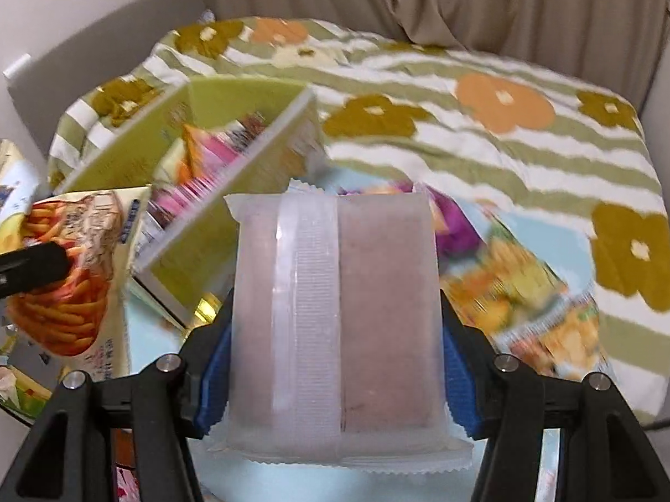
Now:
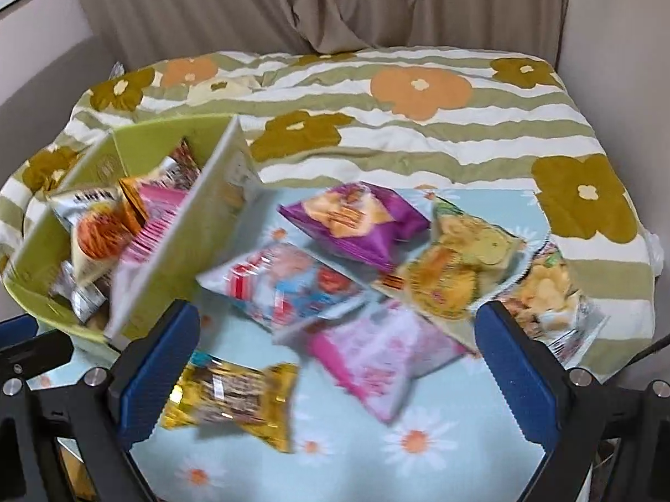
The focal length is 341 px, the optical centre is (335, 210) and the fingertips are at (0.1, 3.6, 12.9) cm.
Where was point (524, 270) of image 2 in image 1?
[557, 315]
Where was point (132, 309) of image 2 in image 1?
[166, 250]
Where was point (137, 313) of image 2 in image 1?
[169, 254]
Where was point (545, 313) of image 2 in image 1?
[563, 364]
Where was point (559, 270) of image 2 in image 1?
[590, 325]
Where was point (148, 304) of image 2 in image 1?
[182, 249]
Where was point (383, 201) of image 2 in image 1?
[442, 209]
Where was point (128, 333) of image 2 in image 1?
[157, 272]
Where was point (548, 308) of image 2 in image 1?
[568, 360]
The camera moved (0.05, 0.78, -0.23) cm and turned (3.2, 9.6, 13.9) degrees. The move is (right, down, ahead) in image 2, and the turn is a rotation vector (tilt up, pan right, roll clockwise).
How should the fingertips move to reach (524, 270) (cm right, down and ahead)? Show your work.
Same point in image 1: (557, 315)
Lens distortion: too large to triangulate
Depth ~ 26.2 cm
Right of the camera ~ 16.5 cm
Down from the camera ~ 5.3 cm
From the fingertips = (right, down, depth) - fingertips = (16.5, 5.3, 26.2) - (0.1, 3.6, 12.9) = (16.4, 1.7, 13.3) cm
Between the fingers? no
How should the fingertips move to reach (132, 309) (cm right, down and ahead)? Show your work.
Same point in image 1: (166, 250)
Lens distortion: too large to triangulate
Depth ~ 23.2 cm
Right of the camera ~ -16.4 cm
Down from the camera ~ 8.0 cm
From the fingertips = (right, down, depth) - fingertips = (-16.4, 8.0, 23.2) - (0.1, 3.6, 12.9) = (-16.5, 4.4, 10.3) cm
Between the fingers? no
